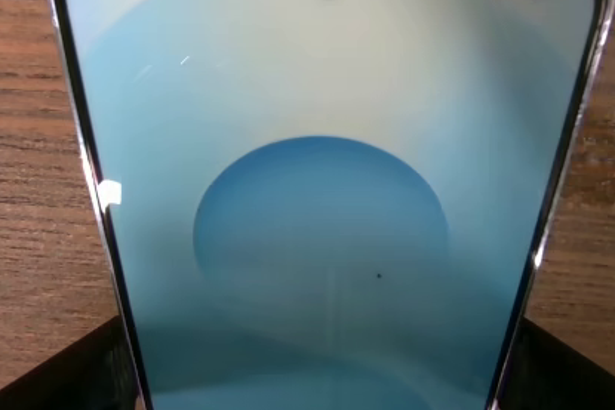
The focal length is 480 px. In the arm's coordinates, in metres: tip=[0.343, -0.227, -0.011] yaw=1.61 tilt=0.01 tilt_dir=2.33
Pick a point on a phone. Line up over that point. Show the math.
Phone: pixel (331, 79)
Where the gripper would land: (319, 338)
Error right in the picture: about 0.001 m
Error up in the picture: about 0.055 m
Picture right, in the arm's axes = (cos(yaw), sin(yaw)) = (cos(1.61), sin(1.61)) = (-0.039, 0.999)
Picture up, in the arm's axes = (-sin(yaw), cos(yaw)) = (-0.999, -0.039)
Move = error right * picture right + error up * picture up = 0.001 * (-0.039, 0.999) + 0.055 * (-0.999, -0.039) = (-0.055, -0.001) m
Target = tip + move = (0.343, -0.227) + (-0.055, -0.001) = (0.288, -0.228) m
Length of the move = sqrt((-0.055)^2 + (-0.001)^2) = 0.055 m
Lined up to begin with (within 0.02 m)? 0.055 >= 0.02, so no
